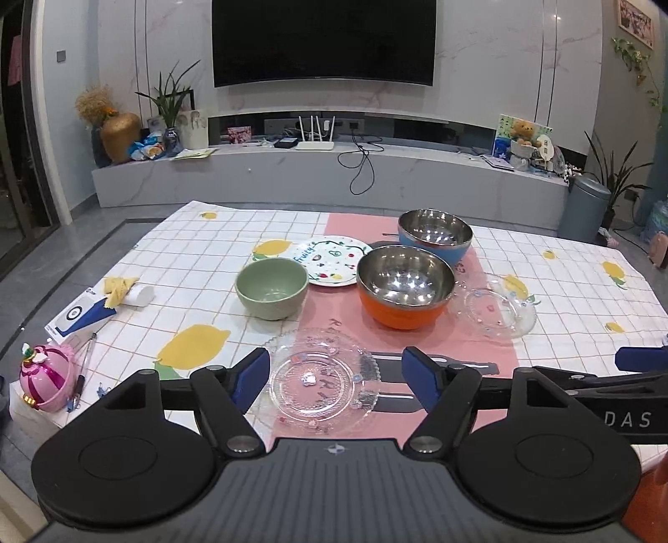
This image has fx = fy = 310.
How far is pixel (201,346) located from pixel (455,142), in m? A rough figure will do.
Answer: 1.76 m.
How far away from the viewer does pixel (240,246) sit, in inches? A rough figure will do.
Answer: 22 in.
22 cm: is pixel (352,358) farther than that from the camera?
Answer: Yes.
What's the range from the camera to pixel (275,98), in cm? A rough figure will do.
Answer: 154 cm.
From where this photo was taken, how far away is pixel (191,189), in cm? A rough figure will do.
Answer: 165 cm.
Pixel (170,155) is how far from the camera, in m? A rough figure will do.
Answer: 1.58 m.
